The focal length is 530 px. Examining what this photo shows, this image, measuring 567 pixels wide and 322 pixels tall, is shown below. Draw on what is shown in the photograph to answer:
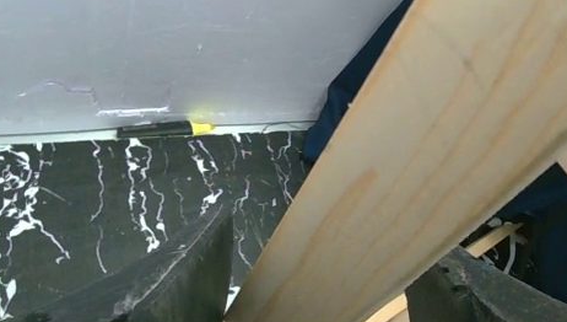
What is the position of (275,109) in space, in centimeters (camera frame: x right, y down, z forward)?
(-0.8, -5.8, 60.4)

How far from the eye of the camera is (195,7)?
1.558ft

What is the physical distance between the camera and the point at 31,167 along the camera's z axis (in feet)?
1.60

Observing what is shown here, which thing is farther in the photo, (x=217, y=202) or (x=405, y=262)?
(x=217, y=202)

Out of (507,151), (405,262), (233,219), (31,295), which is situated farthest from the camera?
(233,219)

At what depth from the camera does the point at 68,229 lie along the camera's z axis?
46.3cm

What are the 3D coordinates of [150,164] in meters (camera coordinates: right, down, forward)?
(-0.128, 0.003, 0.525)

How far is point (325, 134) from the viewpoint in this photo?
580 millimetres

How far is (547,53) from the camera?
5.2cm

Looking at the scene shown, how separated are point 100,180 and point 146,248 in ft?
0.27

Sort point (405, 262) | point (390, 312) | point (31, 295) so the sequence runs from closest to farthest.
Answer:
point (405, 262) → point (31, 295) → point (390, 312)

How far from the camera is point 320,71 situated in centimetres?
58.6

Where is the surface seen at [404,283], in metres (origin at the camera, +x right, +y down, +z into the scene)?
(0.020, 0.020, 0.087)

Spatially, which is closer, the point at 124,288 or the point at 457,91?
the point at 457,91

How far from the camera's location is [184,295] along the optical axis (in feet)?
0.35

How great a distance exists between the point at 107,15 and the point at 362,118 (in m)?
0.43

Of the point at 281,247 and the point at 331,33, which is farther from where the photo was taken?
the point at 331,33

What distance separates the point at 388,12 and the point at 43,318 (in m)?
0.52

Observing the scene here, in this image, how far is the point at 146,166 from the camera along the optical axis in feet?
1.72

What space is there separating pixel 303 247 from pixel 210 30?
42.5 cm

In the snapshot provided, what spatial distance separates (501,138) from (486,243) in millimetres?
514

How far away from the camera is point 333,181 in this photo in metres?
0.09

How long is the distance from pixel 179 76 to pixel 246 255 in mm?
187
